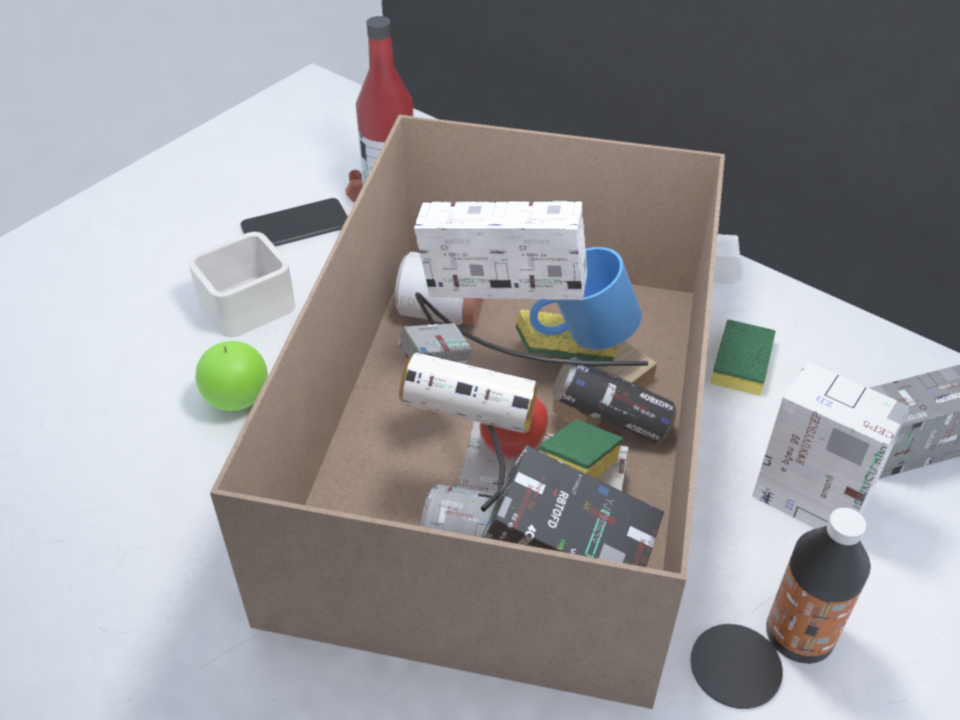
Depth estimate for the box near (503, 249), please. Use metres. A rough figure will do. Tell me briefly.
I'd estimate 1.1 metres.
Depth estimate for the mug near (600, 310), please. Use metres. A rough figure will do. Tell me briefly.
I'd estimate 1.1 metres.
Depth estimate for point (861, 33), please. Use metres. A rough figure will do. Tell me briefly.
I'd estimate 1.4 metres.
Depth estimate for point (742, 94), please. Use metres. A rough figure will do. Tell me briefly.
I'd estimate 1.5 metres.
